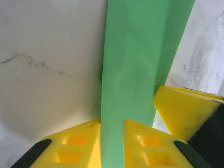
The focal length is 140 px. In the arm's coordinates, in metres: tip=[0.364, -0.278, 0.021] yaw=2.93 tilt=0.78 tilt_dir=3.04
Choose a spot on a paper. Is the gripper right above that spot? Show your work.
Paper: at (133, 63)
Going straight down, the gripper lands at: (105, 120)
Error right in the image ≈ 0.027 m
Error up in the image ≈ 0.038 m
Image right, in the arm's axes = (cos(yaw), sin(yaw)) = (cos(2.93), sin(2.93)) = (-0.978, 0.210)
Image up, in the arm's axes = (-sin(yaw), cos(yaw)) = (-0.210, -0.978)
Move = error right × image right + error up × image up = 0.027 × (-0.978, 0.210) + 0.038 × (-0.210, -0.978) = (-0.034, -0.031) m
Target = tip + move = (0.364, -0.278) + (-0.034, -0.031) = (0.330, -0.309) m
Length of the move = √((-0.034)² + (-0.031)²) = 0.046 m
Lined up (within 0.02 m)? 0.046 ≥ 0.02, so no
